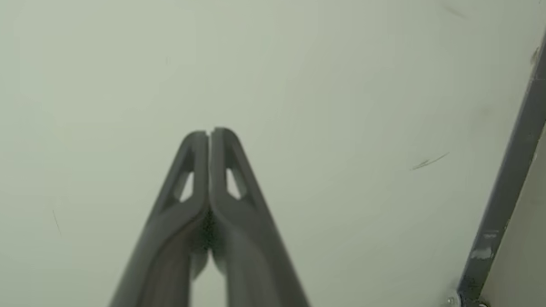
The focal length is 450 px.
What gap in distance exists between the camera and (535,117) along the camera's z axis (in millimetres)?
847

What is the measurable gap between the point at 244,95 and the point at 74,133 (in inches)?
12.00

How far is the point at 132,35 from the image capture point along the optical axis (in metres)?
0.681

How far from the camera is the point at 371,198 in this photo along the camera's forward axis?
906 mm

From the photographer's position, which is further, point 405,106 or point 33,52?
point 405,106

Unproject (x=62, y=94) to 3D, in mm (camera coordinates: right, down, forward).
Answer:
(-352, -102, 708)

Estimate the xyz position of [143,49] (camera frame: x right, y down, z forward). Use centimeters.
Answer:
(-20.6, -16.7, 69.4)

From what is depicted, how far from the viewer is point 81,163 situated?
77.7 centimetres

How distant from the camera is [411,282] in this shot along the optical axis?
40.88 inches

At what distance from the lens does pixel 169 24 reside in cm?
68.1

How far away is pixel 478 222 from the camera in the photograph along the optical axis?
0.967 metres

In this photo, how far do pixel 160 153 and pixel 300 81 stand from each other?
10.77 inches

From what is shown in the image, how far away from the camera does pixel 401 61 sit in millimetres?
765

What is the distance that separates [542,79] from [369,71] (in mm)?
281

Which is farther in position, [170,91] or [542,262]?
[542,262]

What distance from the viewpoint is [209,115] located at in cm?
76.8

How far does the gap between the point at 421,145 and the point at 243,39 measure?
375 millimetres

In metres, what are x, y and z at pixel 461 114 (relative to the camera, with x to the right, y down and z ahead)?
(0.313, -0.065, 0.832)

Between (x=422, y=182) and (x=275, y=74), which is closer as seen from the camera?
(x=275, y=74)

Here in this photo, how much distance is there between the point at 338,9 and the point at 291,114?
0.601ft

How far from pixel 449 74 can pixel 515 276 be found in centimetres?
42.7
